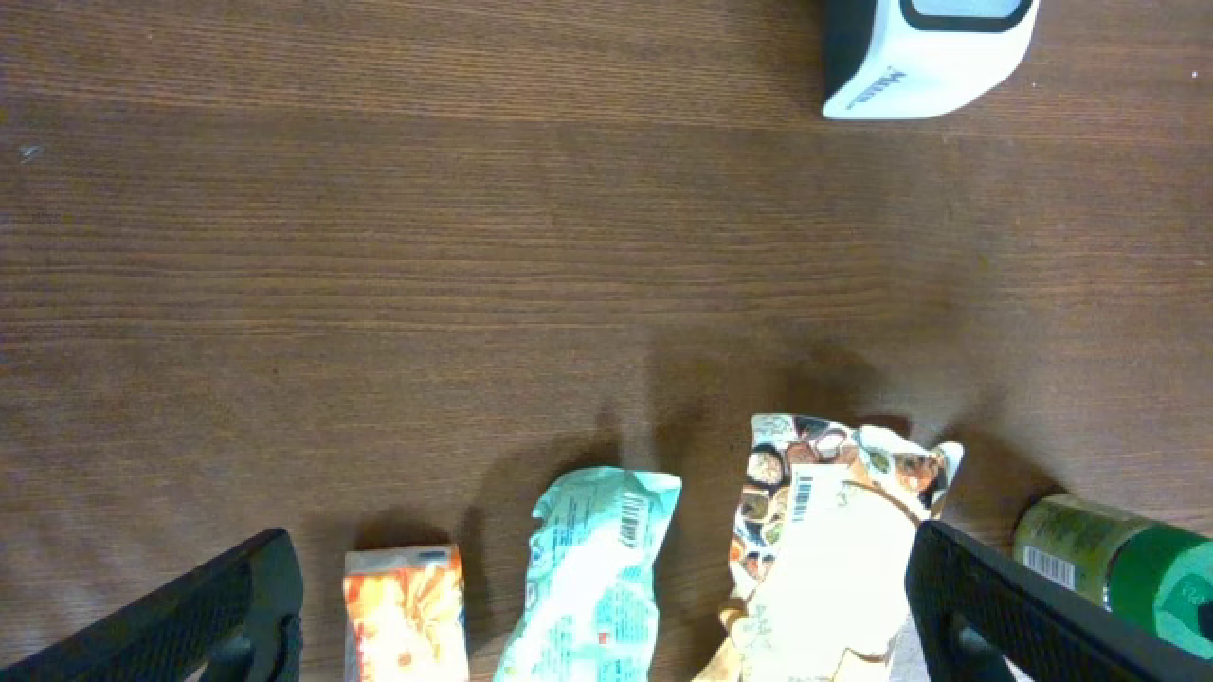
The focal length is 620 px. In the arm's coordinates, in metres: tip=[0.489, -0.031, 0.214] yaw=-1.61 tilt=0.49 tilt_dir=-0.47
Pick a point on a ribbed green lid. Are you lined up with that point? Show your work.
Ribbed green lid: pixel (1157, 567)
Spot straight below the gripper: (509, 403)
Offset right in the picture ≈ 0.316 m
Offset up in the picture ≈ -0.079 m
Picture right, in the arm's axes = (cos(yaw), sin(yaw)) = (cos(-1.61), sin(-1.61)) = (-0.039, -0.999)
Picture up, in the arm's axes = (-sin(yaw), cos(yaw)) = (0.999, -0.039)
Move = offset right · picture right + offset up · picture up = 0.316 · (-0.039, -0.999) + (-0.079) · (0.999, -0.039) = (-0.091, -0.313) m
Target = tip + move = (0.489, -0.031) + (-0.091, -0.313) = (0.398, -0.344) m
Distance to move = √((-0.091)² + (-0.313)²) = 0.326 m
Lined up (within 0.02 m)? 0.326 ≥ 0.02, so no
